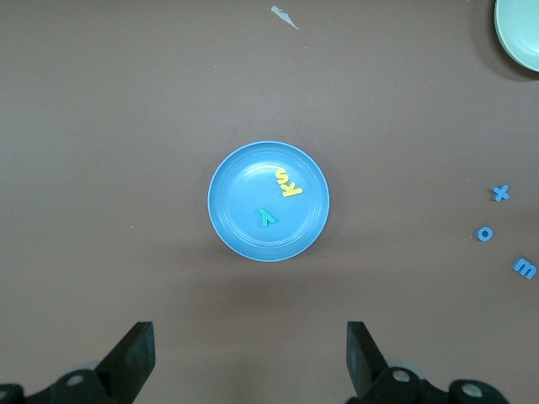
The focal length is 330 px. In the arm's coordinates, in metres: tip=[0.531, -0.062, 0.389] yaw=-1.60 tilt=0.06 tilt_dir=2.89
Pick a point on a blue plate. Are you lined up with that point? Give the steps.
Blue plate: pixel (268, 194)
Spot straight below the gripper: (269, 209)
Error right in the picture ≈ -0.001 m
Error up in the picture ≈ 0.026 m
Picture right, in the arm's axes = (cos(yaw), sin(yaw)) = (cos(-1.60), sin(-1.60)) = (-0.029, -1.000)
Picture up, in the arm's axes = (-sin(yaw), cos(yaw)) = (1.000, -0.029)
Move = error right × picture right + error up × picture up = -0.001 × (-0.029, -1.000) + 0.026 × (1.000, -0.029) = (0.026, 0.000) m
Goal = tip + move = (0.531, -0.062) + (0.026, 0.000) = (0.557, -0.062) m
Length of the move = √(0.026² + 0.000²) = 0.026 m
Lined up (within 0.02 m)? 0.026 ≥ 0.02, so no
